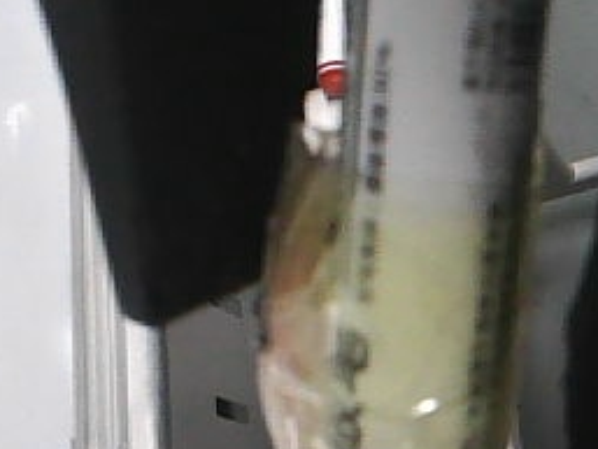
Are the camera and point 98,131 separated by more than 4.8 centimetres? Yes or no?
Yes
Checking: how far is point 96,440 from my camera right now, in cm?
It's roughly 25.1 centimetres from the lens.
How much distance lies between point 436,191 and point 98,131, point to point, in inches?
Around 1.0 inches.
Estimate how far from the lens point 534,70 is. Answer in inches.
Its depth is about 3.3 inches.
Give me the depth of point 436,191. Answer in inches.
I'd estimate 3.3 inches.
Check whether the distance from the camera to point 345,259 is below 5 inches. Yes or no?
Yes
